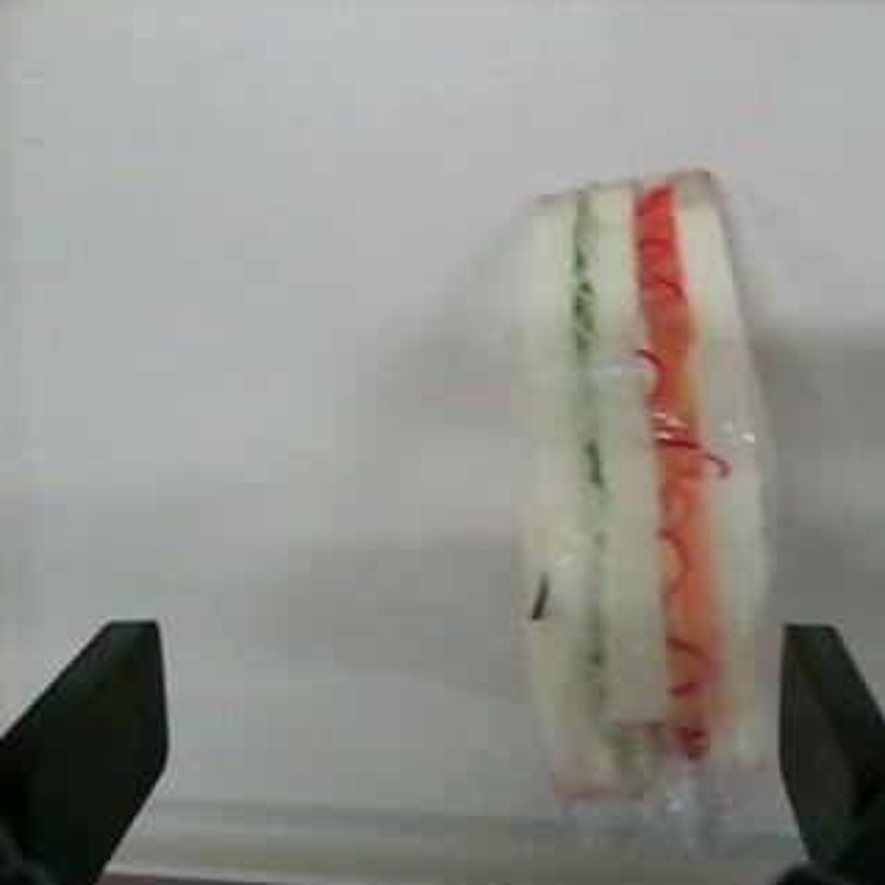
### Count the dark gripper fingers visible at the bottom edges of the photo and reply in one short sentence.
There are two dark gripper fingers.

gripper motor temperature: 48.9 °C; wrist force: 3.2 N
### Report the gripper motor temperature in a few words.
48.9 °C

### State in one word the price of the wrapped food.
Unknown

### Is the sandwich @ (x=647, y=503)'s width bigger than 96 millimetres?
No

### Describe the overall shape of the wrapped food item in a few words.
Long, narrow and upright

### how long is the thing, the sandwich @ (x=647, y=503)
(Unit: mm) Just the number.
144

